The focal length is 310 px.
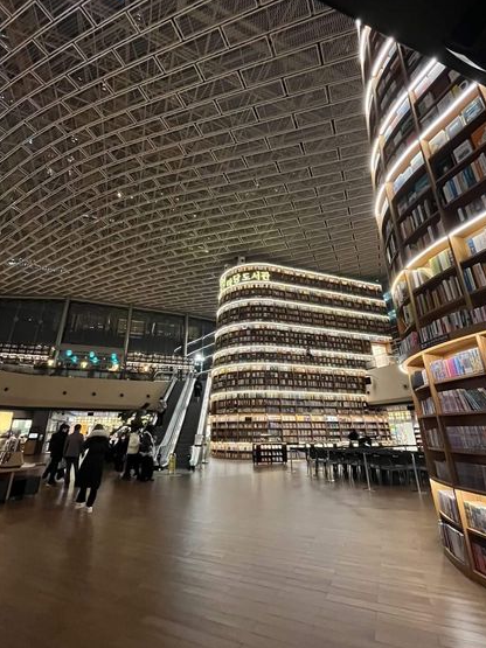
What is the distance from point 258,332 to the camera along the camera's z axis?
16395 millimetres

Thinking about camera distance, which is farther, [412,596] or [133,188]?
[133,188]

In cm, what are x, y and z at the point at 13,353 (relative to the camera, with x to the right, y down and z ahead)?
(-1620, 205, 2169)

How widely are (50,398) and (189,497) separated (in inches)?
439

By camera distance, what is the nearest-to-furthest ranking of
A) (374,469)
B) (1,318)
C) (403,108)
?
(403,108) → (374,469) → (1,318)

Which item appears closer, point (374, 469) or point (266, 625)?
point (266, 625)

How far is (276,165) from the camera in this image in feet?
43.5

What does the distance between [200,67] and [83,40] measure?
10.9ft

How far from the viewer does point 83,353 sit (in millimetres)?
24546

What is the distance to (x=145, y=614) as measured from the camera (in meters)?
2.05

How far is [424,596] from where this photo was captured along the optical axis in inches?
92.7

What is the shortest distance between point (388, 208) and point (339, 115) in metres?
9.08

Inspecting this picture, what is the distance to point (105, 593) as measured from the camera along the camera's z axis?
2.30 metres

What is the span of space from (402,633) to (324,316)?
17.2 m

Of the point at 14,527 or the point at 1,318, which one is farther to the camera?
the point at 1,318

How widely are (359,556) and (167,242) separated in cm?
1777

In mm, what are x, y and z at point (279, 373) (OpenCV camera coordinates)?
(1831, 2451, 15783)

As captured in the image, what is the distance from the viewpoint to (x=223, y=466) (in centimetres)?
1106

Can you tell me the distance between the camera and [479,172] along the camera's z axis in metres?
2.81

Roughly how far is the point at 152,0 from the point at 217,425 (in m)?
15.4

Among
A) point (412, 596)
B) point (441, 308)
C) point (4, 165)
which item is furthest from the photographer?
point (4, 165)

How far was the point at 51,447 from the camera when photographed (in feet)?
23.4

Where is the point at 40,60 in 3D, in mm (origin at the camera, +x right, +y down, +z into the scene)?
(-5896, -7676, 8781)
